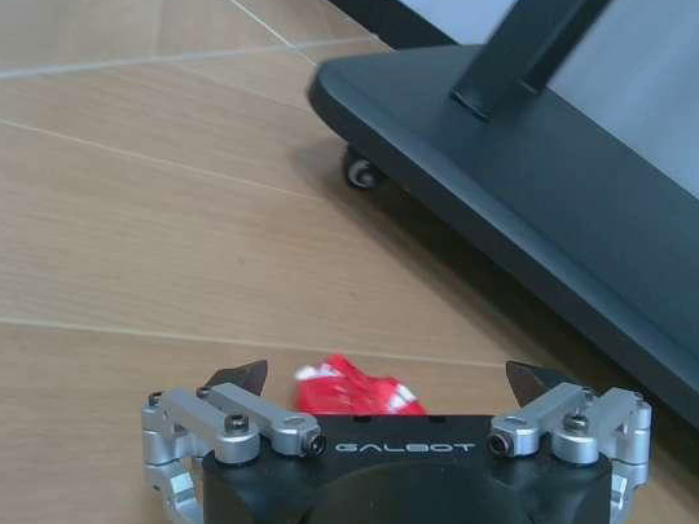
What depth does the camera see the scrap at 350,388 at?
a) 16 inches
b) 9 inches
b
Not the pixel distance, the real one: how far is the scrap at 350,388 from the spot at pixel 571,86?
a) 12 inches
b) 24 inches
b
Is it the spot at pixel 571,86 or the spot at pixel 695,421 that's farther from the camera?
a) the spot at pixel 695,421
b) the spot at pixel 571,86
b
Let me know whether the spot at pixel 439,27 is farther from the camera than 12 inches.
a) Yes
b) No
a
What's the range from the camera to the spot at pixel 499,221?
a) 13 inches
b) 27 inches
a
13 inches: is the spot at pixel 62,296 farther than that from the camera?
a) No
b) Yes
a
